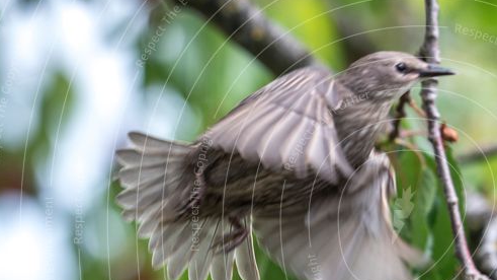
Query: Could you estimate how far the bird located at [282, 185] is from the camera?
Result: 789 millimeters
